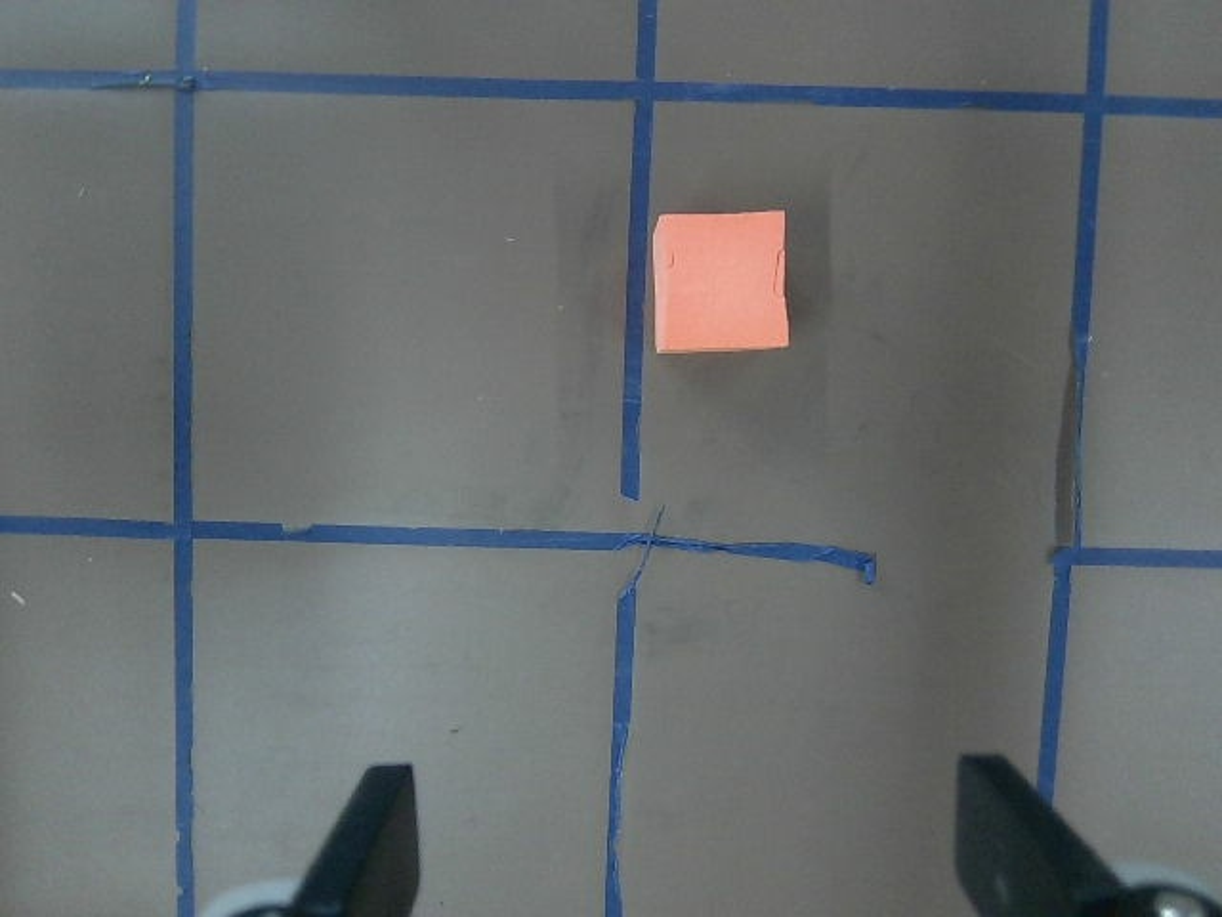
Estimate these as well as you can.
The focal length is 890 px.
Q: Would you mind estimating how wide the orange block is (centimeters)? Number only.
A: 5.9
